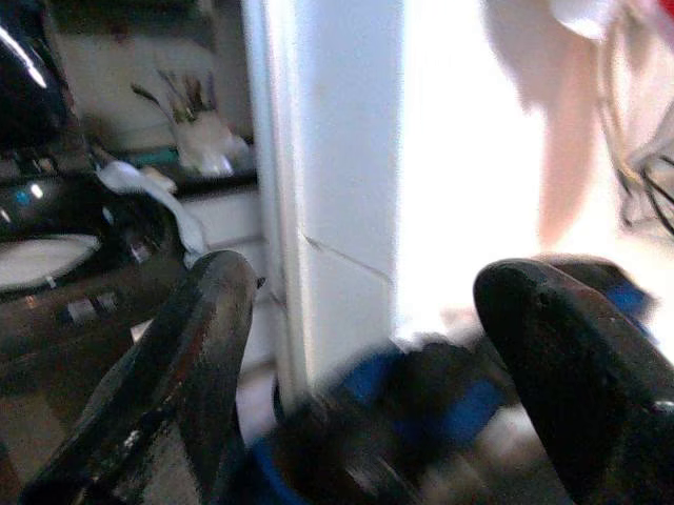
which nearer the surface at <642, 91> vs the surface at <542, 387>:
the surface at <542, 387>
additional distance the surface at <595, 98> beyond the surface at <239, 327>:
32.0cm
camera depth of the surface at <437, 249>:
34.3cm
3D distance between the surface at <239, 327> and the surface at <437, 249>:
27.6cm
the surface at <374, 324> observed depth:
34.0cm
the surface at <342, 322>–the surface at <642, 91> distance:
37.6cm
